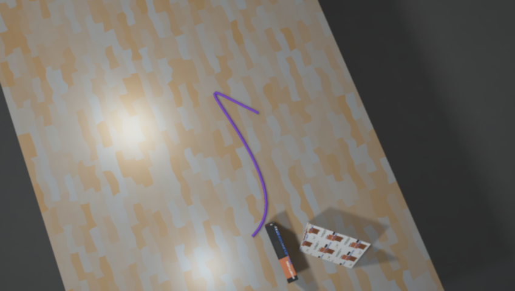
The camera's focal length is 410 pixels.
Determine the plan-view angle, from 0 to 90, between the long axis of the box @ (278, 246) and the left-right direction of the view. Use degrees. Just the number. 67
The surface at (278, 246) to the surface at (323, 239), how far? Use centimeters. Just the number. 10
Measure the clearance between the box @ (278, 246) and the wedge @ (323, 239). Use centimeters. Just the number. 3
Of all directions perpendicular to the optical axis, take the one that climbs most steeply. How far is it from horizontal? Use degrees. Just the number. 8
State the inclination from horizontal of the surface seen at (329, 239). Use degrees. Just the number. 57
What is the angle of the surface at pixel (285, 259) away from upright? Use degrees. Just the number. 90
